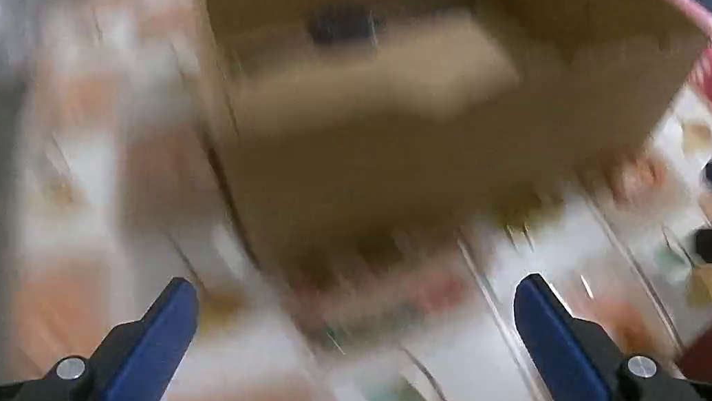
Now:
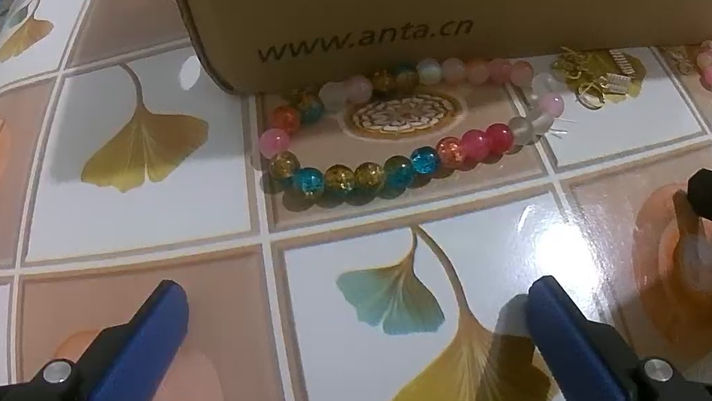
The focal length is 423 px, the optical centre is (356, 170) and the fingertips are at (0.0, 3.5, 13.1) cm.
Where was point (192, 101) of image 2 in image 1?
[233, 274]
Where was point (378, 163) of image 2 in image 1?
[377, 314]
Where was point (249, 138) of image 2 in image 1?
[283, 302]
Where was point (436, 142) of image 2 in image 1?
[414, 294]
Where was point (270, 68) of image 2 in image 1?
[291, 251]
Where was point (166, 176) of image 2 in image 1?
[222, 332]
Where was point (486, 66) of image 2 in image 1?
[441, 229]
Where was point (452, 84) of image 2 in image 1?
[419, 247]
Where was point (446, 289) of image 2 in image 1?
[431, 392]
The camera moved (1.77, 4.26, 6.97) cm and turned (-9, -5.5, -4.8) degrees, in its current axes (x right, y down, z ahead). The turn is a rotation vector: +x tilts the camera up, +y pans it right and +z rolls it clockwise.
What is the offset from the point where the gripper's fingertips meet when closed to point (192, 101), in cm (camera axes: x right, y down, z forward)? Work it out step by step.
Same point in image 1: (233, 274)
Lens distortion: too large to triangulate
Depth by eye: about 15.4 cm
Right of the camera: about -6.3 cm
Down from the camera: about -2.7 cm
From the fingertips = (right, down, depth) - fingertips = (-6.3, -2.7, 15.4) - (0.0, 3.5, 13.1) = (-6.3, -6.2, 2.3) cm
Between the fingers? no
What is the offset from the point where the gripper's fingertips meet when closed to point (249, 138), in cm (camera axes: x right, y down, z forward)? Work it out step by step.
Same point in image 1: (283, 302)
Lens distortion: too large to triangulate
Depth by eye: about 14.5 cm
Right of the camera = (x - centre x) * depth / focal length = (249 - 356) * 14.5 / 423 = -3.7 cm
Down from the camera = (y - centre y) * depth / focal length = (138 - 170) * 14.5 / 423 = -1.1 cm
From the fingertips = (right, down, depth) - fingertips = (-3.7, -1.1, 14.5) - (0.0, 3.5, 13.1) = (-3.7, -4.6, 1.4) cm
Between the fingers? no
